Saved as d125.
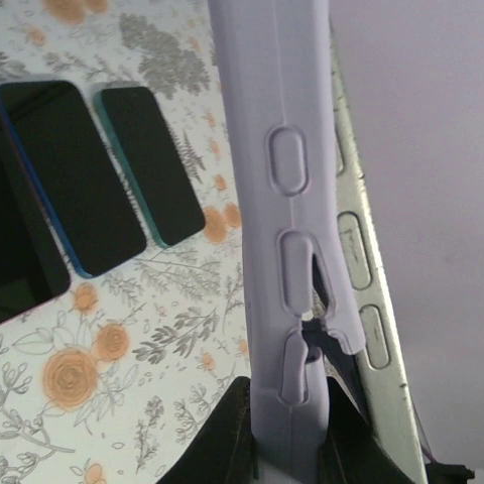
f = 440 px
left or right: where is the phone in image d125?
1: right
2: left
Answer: 2
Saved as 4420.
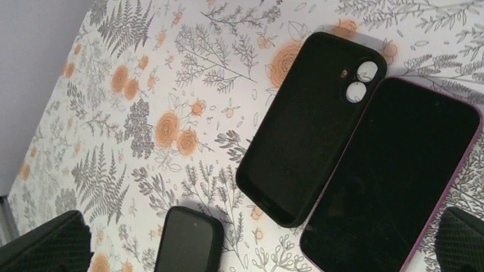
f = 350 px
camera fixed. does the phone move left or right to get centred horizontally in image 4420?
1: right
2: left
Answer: 2
